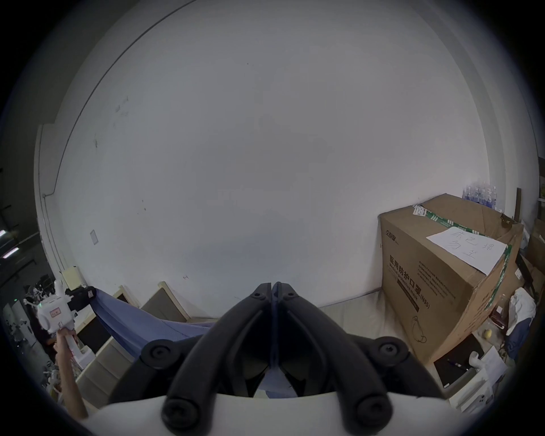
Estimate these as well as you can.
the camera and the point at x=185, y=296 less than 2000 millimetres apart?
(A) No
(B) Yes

(B) Yes

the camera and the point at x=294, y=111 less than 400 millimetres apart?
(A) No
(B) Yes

(A) No

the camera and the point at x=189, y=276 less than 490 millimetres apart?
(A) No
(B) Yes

(A) No

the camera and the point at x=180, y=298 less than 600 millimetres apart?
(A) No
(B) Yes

(A) No

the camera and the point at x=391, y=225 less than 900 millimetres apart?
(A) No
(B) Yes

(B) Yes

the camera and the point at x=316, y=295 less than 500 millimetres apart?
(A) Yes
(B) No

(B) No

